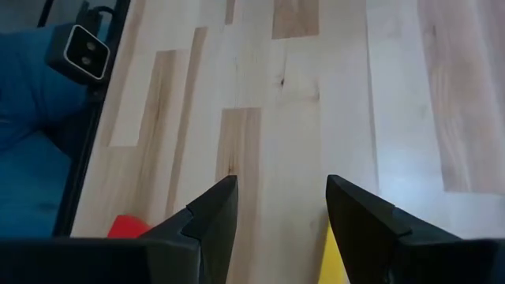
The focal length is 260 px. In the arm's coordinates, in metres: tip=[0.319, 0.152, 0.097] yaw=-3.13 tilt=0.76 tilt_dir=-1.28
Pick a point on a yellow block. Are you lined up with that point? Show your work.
Yellow block: at (328, 269)
Going straight down, the gripper lands at: (302, 211)
Gap right in the picture ≈ 0.017 m
Gap up in the picture ≈ -0.039 m
Picture right, in the arm's axes = (cos(yaw), sin(yaw)) = (cos(-3.13), sin(-3.13)) = (-1.000, -0.012)
Picture up, in the arm's axes = (-sin(yaw), cos(yaw)) = (0.012, -1.000)
Move = gap right × picture right + gap up × picture up = 0.017 × (-1.000, -0.012) + (-0.039) × (0.012, -1.000) = (-0.017, 0.039) m
Goal = tip + move = (0.319, 0.152) + (-0.017, 0.039) = (0.302, 0.191) m
Distance to move = √((-0.017)² + 0.039²) = 0.043 m
Lined up (within 0.02 m)? 0.043 ≥ 0.02, so no
